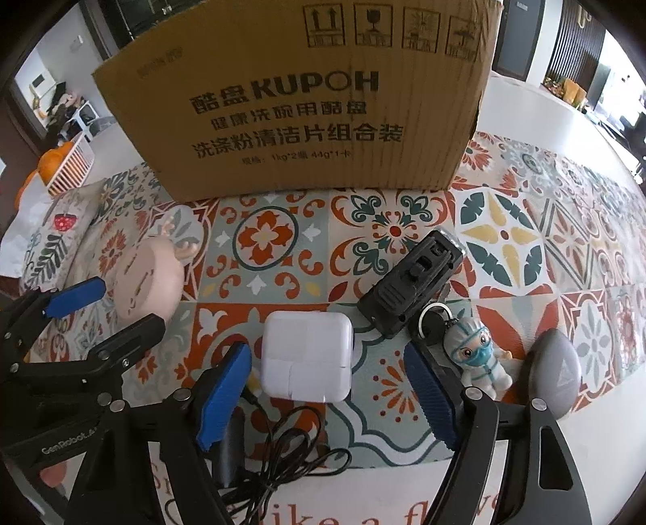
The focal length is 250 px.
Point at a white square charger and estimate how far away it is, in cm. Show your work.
Position in the image: (307, 355)
Opposite edges: (261, 355), (353, 358)
Apparent size = √((353 - 261)² + (358 - 355)²) = 92 px
Real size ≈ 4.4 cm
Distance = focal length · real size / apparent size = 250 · 4.4 / 92 = 12.0 cm
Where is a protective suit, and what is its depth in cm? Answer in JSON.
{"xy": [479, 362], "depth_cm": 10.6}
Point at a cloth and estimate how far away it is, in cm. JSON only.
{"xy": [505, 242], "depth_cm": 15.3}
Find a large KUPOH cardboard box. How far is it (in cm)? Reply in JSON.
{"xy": [307, 101], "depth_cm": 10.7}
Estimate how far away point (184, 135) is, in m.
0.120
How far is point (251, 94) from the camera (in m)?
0.100
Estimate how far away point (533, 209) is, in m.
0.162
